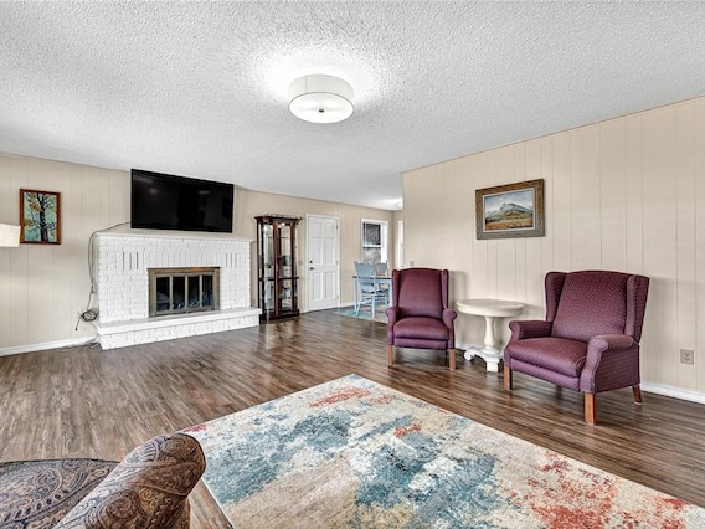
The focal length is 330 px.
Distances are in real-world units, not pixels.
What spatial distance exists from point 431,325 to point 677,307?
1.99 metres

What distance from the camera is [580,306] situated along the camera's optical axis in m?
2.91

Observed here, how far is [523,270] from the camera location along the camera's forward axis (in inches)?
145

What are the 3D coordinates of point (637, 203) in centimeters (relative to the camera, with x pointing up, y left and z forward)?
(54, -251, 301)

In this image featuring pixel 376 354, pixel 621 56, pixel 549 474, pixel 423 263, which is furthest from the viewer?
pixel 423 263

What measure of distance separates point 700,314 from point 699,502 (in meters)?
1.78

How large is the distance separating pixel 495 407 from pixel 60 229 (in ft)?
17.5

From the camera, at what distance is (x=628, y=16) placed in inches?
71.4

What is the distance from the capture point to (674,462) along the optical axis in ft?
6.23

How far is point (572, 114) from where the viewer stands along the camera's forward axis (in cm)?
302

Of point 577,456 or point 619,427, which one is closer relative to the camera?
point 577,456

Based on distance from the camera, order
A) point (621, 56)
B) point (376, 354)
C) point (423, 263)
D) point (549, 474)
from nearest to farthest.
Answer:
point (549, 474)
point (621, 56)
point (376, 354)
point (423, 263)

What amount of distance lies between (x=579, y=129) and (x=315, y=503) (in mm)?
3831

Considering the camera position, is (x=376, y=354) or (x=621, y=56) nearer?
(x=621, y=56)

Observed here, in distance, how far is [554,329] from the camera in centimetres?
300

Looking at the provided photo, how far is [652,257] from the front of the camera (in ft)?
9.64

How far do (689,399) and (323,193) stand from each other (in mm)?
5449

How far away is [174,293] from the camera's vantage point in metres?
4.98

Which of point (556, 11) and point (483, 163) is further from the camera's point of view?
point (483, 163)

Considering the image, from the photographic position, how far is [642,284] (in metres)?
2.61

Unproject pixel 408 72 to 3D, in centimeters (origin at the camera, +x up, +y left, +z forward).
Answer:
(133, -39, 231)

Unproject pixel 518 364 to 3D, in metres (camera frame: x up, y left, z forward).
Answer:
(-0.82, -1.35, 2.76)

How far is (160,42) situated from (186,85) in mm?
468
